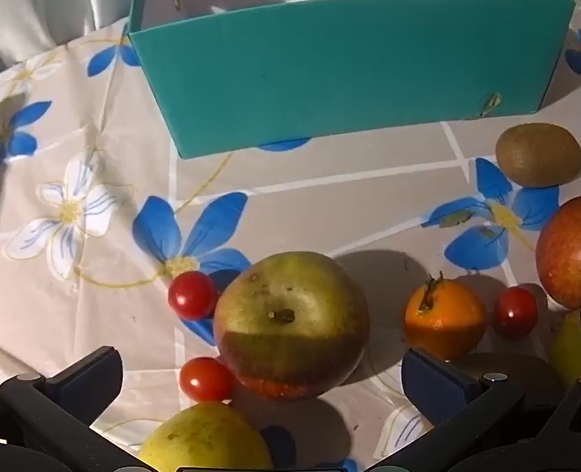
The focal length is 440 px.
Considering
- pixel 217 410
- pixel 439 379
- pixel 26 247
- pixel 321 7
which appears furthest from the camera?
pixel 26 247

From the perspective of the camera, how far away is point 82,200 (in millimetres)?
289

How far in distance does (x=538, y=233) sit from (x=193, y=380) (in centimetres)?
22.3

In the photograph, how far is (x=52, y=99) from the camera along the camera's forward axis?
36.6cm

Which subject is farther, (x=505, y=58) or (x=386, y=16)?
(x=505, y=58)

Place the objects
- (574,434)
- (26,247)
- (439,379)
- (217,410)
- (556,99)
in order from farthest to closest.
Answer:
1. (556,99)
2. (26,247)
3. (217,410)
4. (439,379)
5. (574,434)

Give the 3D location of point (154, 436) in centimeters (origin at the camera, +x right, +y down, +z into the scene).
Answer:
(-5.7, 8.5, 16.5)

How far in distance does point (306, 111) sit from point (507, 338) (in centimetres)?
18.5

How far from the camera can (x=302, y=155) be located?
29.5 centimetres

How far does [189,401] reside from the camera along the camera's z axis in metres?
0.216

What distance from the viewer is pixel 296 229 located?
26.5 cm

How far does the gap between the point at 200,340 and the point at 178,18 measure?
0.958ft

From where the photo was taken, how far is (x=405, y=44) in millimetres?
237

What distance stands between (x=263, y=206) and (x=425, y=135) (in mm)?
127

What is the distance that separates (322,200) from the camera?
274 mm

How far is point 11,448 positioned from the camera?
0.057m

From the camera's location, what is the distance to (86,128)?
329mm

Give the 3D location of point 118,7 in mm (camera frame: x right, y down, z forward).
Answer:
(-189, -260, 418)

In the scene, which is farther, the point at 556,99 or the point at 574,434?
the point at 556,99

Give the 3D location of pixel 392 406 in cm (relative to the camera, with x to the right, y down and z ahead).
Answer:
(5.3, 8.6, 20.6)

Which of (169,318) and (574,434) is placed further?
(169,318)

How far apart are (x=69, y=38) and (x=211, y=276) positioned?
0.368m

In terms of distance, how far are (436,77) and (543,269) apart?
5.41 inches
